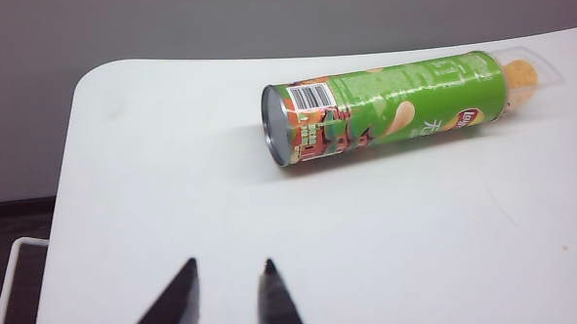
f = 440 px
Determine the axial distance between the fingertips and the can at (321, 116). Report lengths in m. Looks like 0.217 m.
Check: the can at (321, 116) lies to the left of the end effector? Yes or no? No.
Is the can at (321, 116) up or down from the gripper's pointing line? The gripper should go down.
